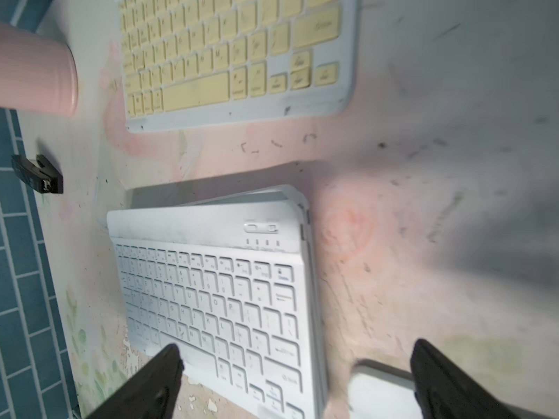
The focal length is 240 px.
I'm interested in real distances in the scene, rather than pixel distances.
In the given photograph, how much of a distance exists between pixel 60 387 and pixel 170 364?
760 millimetres

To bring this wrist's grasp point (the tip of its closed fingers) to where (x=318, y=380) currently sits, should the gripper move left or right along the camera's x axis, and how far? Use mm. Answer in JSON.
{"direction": "right", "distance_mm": 20}

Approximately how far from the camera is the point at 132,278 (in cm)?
26.0

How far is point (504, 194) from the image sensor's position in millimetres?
99

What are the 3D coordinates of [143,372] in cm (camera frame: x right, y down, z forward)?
(-4.5, 5.0, 7.8)

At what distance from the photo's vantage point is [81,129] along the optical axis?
0.348 m

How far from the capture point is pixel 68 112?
345mm

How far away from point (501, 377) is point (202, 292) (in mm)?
189

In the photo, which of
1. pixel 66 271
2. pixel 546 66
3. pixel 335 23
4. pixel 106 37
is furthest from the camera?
pixel 66 271

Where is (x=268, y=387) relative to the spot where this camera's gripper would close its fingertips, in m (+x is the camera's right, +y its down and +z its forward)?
(-0.013, 0.061, 0.066)

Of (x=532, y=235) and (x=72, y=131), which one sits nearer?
(x=532, y=235)

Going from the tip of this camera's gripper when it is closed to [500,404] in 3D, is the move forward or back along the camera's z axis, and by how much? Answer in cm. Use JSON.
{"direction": "back", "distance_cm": 3.6}

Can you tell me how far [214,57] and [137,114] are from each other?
121 mm

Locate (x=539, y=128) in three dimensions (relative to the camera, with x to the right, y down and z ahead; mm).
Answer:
(106, -31, 91)

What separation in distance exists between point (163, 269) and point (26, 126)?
1.724 ft

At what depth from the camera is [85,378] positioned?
500 mm

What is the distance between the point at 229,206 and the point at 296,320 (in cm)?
8.0

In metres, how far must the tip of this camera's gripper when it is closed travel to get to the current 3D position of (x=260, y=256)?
0.064

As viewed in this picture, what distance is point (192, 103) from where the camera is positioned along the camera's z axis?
0.661 ft

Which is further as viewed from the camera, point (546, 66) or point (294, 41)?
point (294, 41)

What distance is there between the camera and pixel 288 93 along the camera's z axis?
150mm

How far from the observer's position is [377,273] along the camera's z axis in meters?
0.134

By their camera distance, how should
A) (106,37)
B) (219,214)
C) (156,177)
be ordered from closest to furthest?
(219,214) < (156,177) < (106,37)

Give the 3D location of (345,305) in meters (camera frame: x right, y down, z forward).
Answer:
(0.043, 0.058, 0.148)

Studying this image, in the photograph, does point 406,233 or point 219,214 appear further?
point 219,214

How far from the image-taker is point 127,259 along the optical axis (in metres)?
0.261

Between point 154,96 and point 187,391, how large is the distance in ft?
0.987
